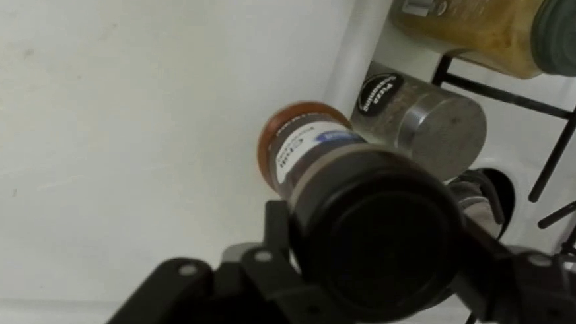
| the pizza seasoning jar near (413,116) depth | 23.7 cm |
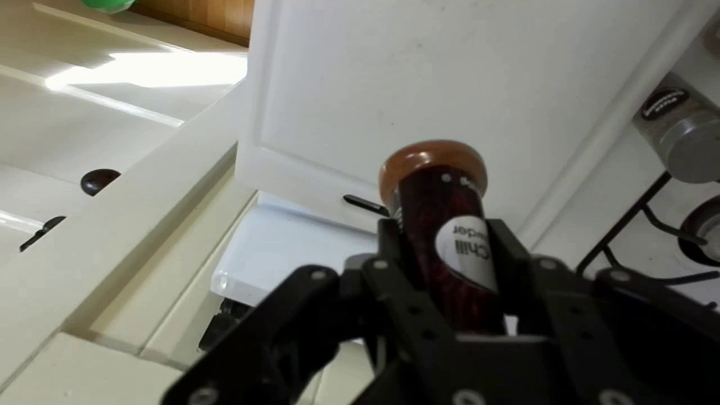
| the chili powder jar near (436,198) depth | 16.1 cm |
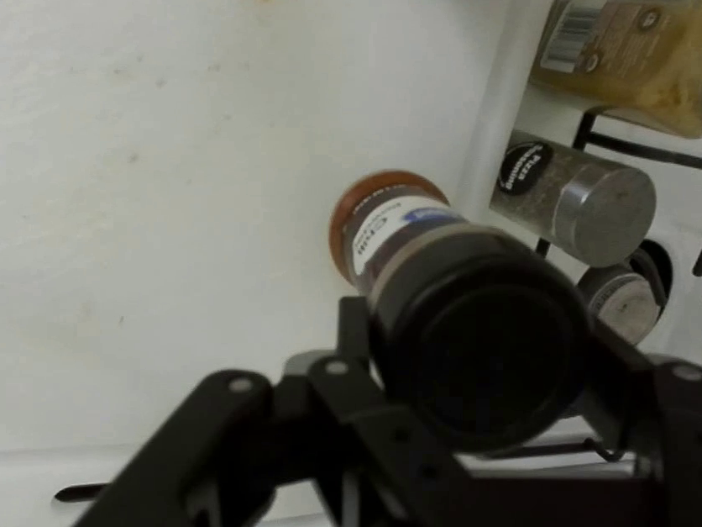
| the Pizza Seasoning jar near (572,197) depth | 25.6 cm |
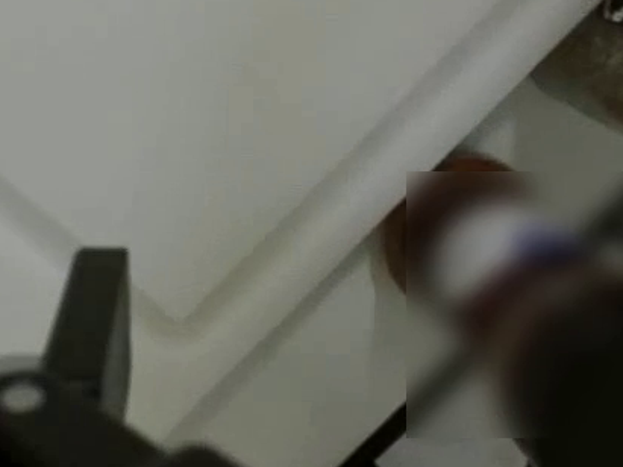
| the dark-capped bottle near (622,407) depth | 24.5 cm |
